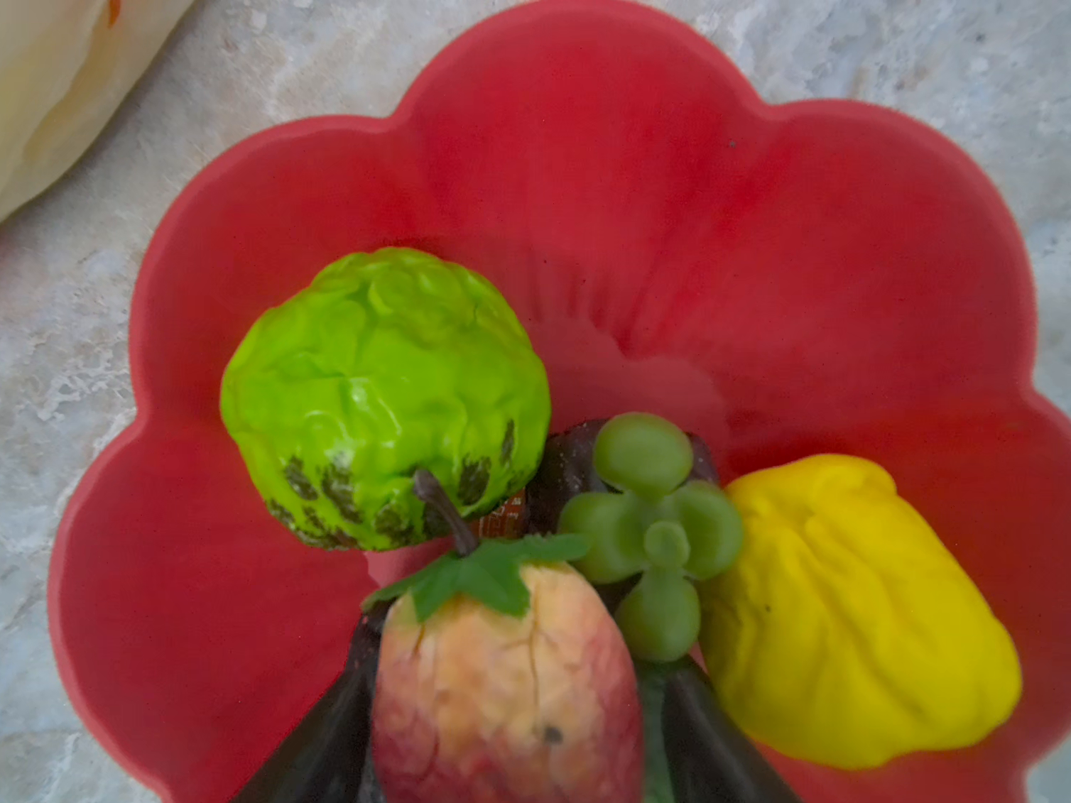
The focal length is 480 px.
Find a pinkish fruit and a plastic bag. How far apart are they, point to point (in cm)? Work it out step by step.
Pinkish fruit: pixel (506, 717), depth ≈ 7.3 cm
Plastic bag: pixel (0, 81), depth ≈ 11.7 cm
Gap in the image plane ≈ 17.4 cm
Depth gap = 11.7 - 7.3 = 4.4 cm
Straight-line distance = √(gap in the image plane² + depth gap²) = √(17.4² + 4.4²) = 17.9 cm
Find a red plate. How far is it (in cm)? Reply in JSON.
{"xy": [762, 270], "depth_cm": 13.7}
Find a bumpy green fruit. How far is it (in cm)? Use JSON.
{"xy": [388, 377], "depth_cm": 8.8}
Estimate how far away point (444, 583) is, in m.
0.08
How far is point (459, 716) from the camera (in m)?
0.07
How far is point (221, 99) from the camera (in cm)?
16.0
